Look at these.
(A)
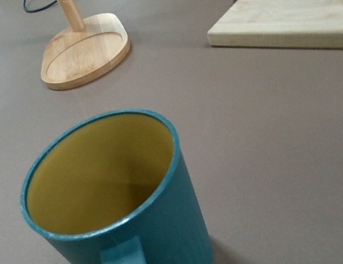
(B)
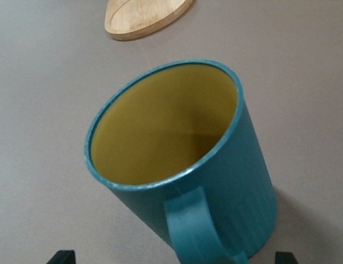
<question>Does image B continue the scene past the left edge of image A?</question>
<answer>Yes.</answer>
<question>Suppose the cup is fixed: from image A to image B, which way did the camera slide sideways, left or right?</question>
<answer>Left.</answer>
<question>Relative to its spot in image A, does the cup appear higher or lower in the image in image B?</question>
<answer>Higher.</answer>
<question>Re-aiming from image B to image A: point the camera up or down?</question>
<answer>Up.</answer>
